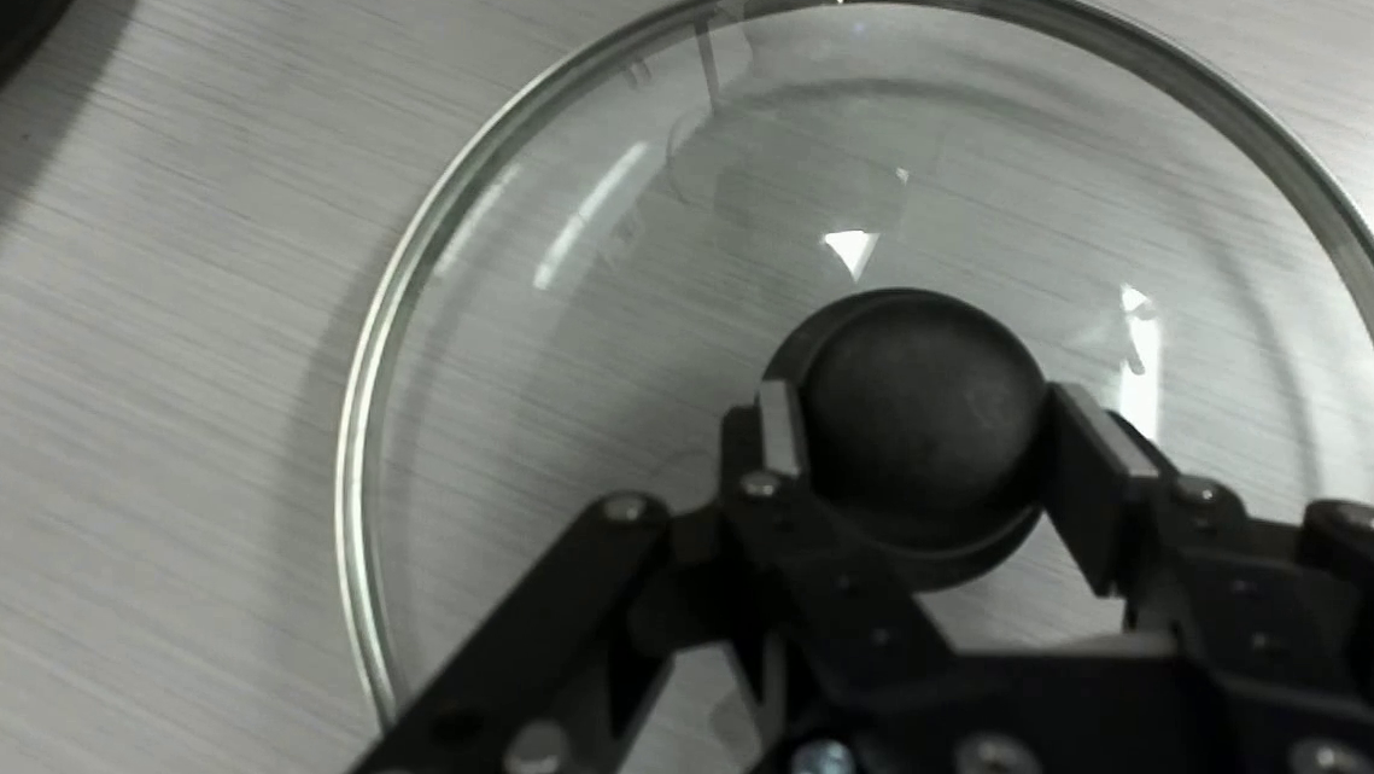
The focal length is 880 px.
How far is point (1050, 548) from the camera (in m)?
0.21
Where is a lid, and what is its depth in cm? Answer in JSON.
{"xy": [852, 129], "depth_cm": 23.6}
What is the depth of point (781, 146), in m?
0.24
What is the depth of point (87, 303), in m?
0.24
